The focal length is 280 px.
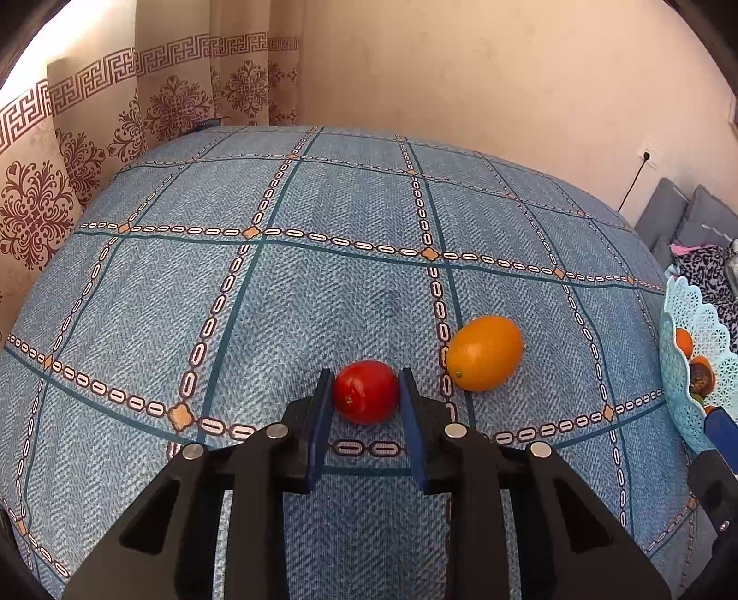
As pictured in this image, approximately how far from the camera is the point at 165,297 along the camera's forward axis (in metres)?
0.141

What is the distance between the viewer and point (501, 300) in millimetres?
180

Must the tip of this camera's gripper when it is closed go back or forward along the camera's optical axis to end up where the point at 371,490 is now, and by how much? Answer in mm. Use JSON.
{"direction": "back", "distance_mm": 29}

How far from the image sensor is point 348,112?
0.841 meters

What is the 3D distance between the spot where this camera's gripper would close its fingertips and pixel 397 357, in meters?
0.023

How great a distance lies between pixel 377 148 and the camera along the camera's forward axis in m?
0.316

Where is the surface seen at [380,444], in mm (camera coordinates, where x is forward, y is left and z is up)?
(115, -6, -62)

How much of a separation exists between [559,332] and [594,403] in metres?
0.059

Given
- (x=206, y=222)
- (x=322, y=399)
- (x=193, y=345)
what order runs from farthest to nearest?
(x=206, y=222), (x=193, y=345), (x=322, y=399)

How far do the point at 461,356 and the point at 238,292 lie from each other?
122 mm

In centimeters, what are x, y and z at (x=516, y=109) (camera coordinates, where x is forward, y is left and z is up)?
(73.8, -54.2, 70.7)

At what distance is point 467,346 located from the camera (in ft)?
0.407

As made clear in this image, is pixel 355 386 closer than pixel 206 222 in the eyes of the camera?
Yes

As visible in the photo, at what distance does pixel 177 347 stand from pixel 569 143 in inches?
51.32

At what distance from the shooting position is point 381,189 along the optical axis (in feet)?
0.791

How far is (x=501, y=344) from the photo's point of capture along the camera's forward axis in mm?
121

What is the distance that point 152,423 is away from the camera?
97 millimetres

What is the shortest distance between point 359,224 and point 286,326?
10.1 cm

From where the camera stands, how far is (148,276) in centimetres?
14.8

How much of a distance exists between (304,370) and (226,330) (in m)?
0.047

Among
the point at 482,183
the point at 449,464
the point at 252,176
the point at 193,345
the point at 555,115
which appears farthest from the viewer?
the point at 555,115

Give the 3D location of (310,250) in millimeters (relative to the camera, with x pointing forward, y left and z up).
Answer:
(179, 36, 35)

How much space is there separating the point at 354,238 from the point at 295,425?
0.141 metres

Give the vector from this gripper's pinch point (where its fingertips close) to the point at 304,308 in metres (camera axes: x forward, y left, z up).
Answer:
(0.021, 0.033, 0.033)

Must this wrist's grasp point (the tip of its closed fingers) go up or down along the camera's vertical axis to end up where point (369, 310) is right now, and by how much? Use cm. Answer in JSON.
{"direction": "up", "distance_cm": 3.2}

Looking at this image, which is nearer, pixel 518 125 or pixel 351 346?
pixel 351 346
